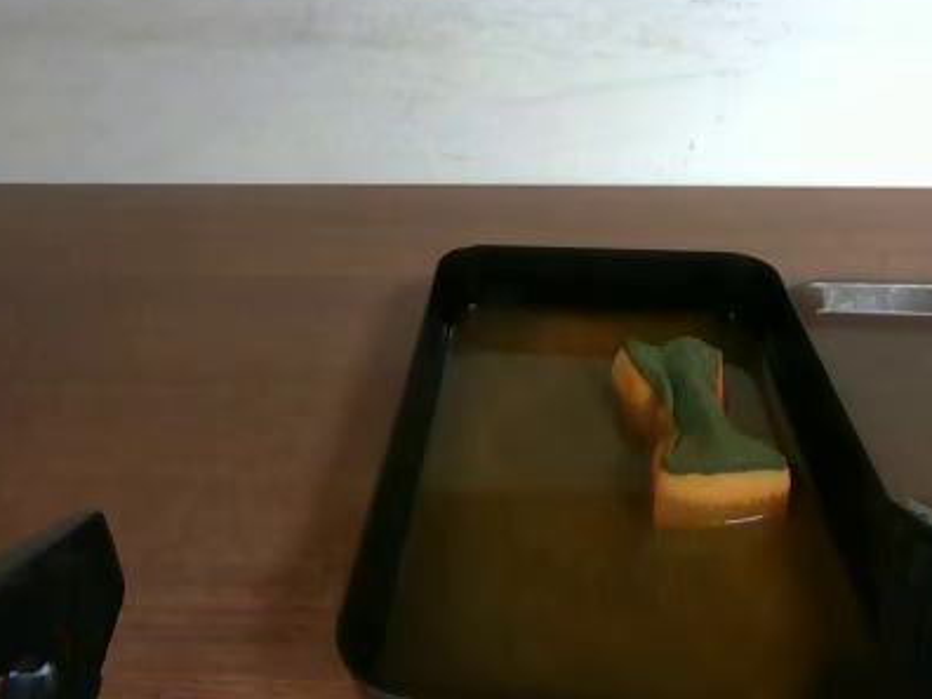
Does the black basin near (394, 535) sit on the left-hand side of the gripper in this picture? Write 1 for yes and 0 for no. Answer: 1
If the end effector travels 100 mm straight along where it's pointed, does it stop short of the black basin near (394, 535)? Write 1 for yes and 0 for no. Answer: 1
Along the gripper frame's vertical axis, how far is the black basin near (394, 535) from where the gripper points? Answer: down: 151 mm
